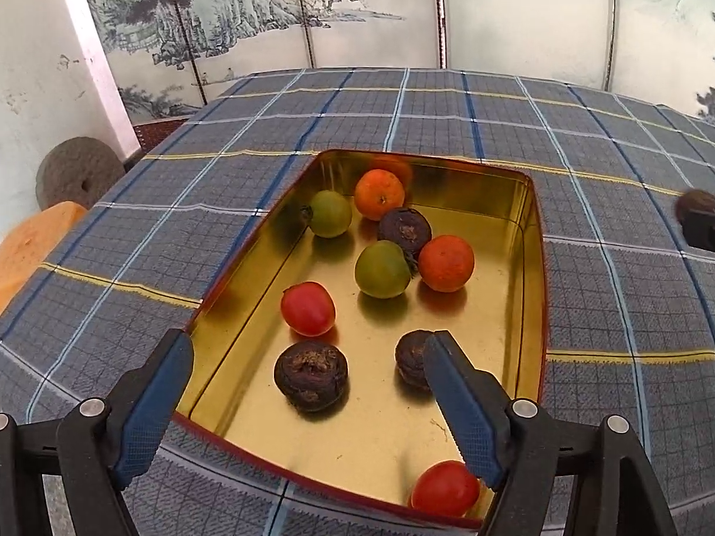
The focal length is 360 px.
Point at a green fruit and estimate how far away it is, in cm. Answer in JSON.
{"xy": [381, 272], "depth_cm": 21.6}
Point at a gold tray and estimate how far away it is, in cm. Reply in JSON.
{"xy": [371, 447], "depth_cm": 16.2}
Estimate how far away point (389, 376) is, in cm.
19.2
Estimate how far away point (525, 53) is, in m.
0.730
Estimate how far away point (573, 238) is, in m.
0.238
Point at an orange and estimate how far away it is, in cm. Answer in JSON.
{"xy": [446, 261], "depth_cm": 21.3}
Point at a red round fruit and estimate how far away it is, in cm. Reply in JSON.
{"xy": [306, 304], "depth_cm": 20.7}
